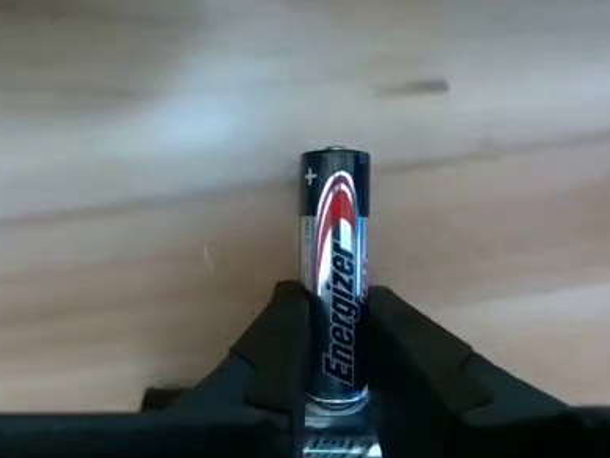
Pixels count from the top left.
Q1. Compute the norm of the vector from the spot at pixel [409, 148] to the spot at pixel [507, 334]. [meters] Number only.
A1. 0.044

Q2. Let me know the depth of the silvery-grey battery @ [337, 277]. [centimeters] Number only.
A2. 8.9

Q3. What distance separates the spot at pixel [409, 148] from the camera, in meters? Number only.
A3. 0.102

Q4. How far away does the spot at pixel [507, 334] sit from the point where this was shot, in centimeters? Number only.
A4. 10.7

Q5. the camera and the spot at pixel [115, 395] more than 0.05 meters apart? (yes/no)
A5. Yes.

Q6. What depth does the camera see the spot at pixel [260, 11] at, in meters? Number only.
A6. 0.097

